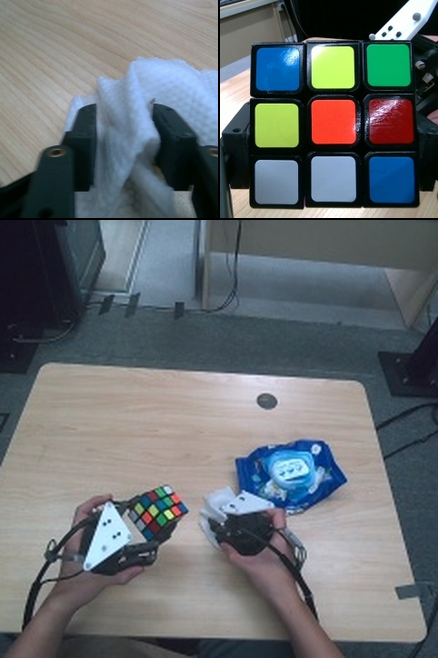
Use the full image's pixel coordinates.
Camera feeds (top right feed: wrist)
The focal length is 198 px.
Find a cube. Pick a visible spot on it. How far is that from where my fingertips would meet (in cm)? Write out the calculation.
Where the fingertips would meet: at (320, 112), depth ≈ 11.2 cm
Cube: at (334, 123), depth ≈ 7.6 cm
Ahead = object depth − fingertip depth = 7.6 − 11.2 = -3.6 cm
Right of the fingertips ≈ 0.2 cm
Down from the fingertips ≈ 0.3 cm
Straight-line distance = √(ahead² + right² + down²) = √((-3.6)² + 0.2² + 0.3²) = 3.6 cm
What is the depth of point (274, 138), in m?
0.077
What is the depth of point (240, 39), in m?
1.635
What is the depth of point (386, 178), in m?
0.071
